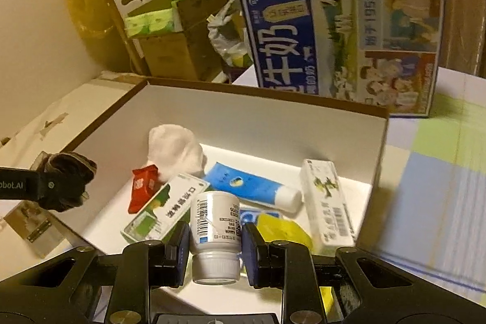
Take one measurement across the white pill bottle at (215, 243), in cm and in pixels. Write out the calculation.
Physical size ≈ 4.4 cm
Endpoints: (213, 190), (217, 285)
Size in pixels = √((217 - 213)² + (285 - 190)²) = 95 px
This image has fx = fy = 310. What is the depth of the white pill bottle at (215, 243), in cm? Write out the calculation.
Depth = focal length · physical size / size in pixels = 310 · 4.4 / 95 = 14.4 cm
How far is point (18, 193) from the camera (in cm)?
16.4
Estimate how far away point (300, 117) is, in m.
0.343
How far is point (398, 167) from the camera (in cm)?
35.7
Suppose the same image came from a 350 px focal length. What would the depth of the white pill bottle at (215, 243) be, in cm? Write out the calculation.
Depth = focal length · physical size / size in pixels = 350 · 4.4 / 95 = 16.2 cm
